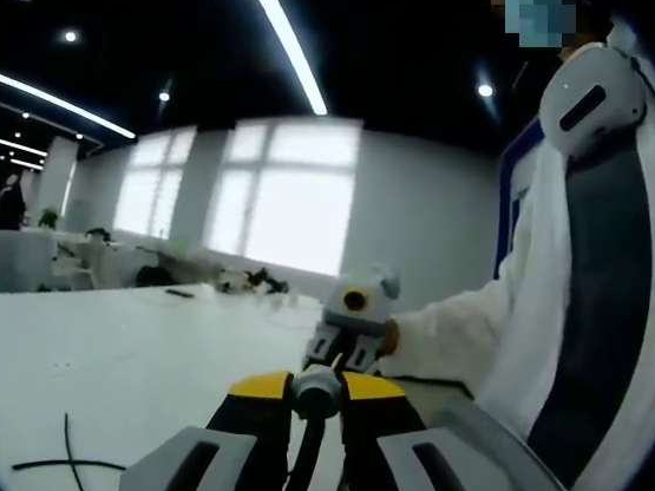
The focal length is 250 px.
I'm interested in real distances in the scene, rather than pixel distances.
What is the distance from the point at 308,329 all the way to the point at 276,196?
1801 millimetres

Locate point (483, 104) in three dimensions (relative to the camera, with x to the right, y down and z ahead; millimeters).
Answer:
(1676, -1529, 1975)

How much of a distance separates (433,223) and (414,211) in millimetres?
225

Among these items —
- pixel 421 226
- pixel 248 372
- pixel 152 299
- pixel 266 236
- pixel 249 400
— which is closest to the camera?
pixel 249 400

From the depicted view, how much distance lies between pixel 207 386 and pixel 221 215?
8.276 feet

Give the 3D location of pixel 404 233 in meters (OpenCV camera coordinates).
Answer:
(0.753, -0.127, 2.377)

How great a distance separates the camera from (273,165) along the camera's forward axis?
264.6 centimetres

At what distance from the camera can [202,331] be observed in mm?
801

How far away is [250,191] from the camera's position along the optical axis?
2.661m

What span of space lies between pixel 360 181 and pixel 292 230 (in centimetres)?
86.8

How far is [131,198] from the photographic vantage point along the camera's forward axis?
2971mm

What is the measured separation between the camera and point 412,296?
7.616 ft

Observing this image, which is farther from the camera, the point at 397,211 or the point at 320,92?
the point at 397,211

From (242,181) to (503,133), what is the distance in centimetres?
310.8

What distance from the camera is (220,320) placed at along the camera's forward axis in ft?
3.211

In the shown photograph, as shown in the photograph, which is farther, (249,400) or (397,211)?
(397,211)

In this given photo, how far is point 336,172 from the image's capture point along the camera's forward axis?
2.531m

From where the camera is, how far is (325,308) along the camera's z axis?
11.50 inches

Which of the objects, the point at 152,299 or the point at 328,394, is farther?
the point at 152,299

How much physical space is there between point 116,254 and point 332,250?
2.543 metres

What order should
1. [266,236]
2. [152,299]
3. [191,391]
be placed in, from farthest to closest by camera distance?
[266,236] > [152,299] > [191,391]

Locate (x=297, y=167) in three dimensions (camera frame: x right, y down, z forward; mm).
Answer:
(-311, -852, 2602)

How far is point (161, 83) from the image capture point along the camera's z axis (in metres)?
2.216
